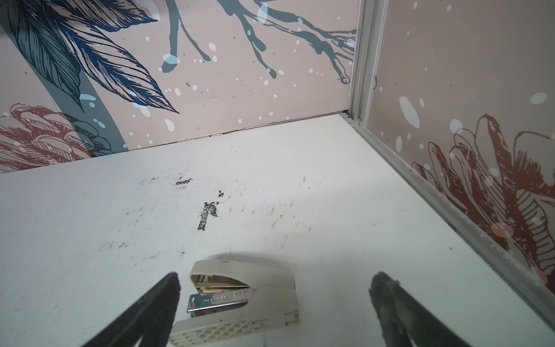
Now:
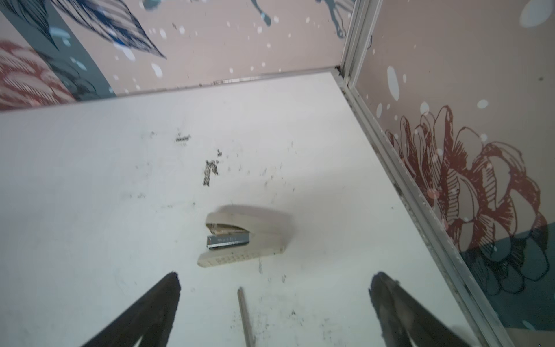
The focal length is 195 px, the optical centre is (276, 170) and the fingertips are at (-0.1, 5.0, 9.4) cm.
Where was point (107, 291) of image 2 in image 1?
out of view
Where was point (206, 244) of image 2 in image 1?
[187, 308]
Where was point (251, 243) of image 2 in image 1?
[251, 304]
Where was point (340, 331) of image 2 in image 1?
out of view
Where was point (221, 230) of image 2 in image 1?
[211, 287]
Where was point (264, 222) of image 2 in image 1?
[270, 271]
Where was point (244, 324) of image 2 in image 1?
out of view
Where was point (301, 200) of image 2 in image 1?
[321, 244]
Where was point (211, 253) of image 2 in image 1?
[191, 321]
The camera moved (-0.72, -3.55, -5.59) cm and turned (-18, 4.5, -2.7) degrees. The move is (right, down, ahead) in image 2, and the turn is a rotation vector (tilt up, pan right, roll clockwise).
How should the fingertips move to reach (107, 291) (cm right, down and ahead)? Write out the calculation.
Same point in image 1: out of view, so can't triangulate
Depth ≈ 23.3 cm
Right of the camera ≈ -20.3 cm
Down from the camera ≈ 13.6 cm
From the fingertips = (right, down, depth) - fingertips = (-20.3, 13.6, 23.3) - (-0.1, 5.0, 9.4) = (-20.2, 8.6, 13.9) cm
Would closing now pinch that exact spot? no
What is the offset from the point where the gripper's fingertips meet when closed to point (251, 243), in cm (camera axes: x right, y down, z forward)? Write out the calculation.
Same point in image 1: (251, 304)
Lens distortion: small
Without the rotation = (251, 304) rotated by (18, -4.5, 2.7) degrees = (236, 227)
Disparity in y = 227 - 243 = -16 px
Pixels from centre = 227 - 170 = 57 px
Depth = (focal length × move down - pixels from centre × move ahead) / disparity = (195 × (-3.55) - 57 × (-5.59)) / (-16) = (-692.25 - (-318.63)) / (-16) = -373.62 / (-16) = 23.4 cm
Right of the camera ≈ -3.0 cm
Down from the camera ≈ 8.2 cm
From the fingertips = (right, down, depth) - fingertips = (-3.0, 8.2, 23.4) - (-0.1, 5.0, 9.4) = (-2.9, 3.2, 14.0) cm
Would closing now pinch that exact spot? no
